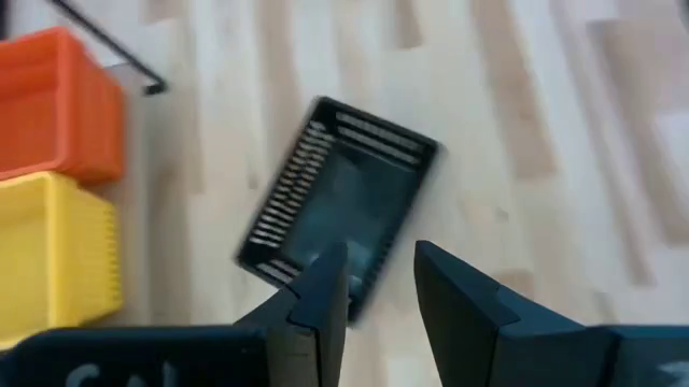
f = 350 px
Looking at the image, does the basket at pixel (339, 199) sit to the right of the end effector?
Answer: No
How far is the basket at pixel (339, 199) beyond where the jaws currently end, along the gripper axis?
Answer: ~213 millimetres
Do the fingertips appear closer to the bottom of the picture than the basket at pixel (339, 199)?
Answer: Yes
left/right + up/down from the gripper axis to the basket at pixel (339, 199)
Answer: 19 millimetres to the left, 59 millimetres down
